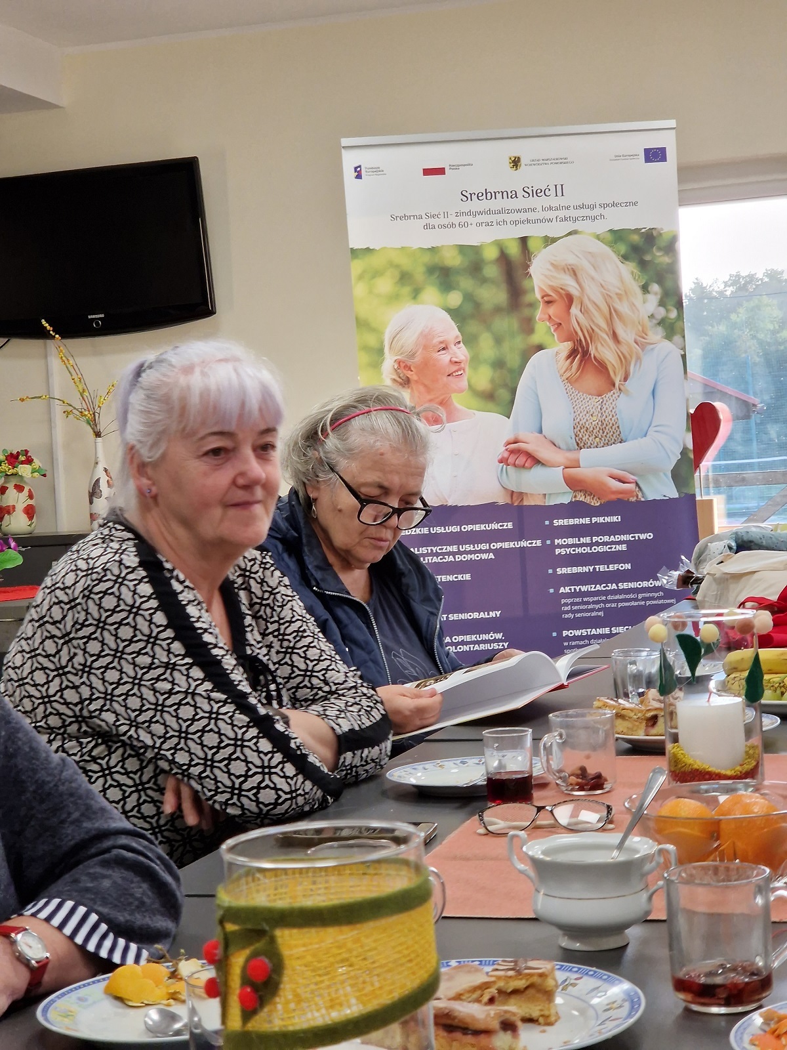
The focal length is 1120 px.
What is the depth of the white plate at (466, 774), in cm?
149.5
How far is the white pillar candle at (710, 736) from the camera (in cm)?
123.7
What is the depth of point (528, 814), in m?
1.207
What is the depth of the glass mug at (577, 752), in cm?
138.0
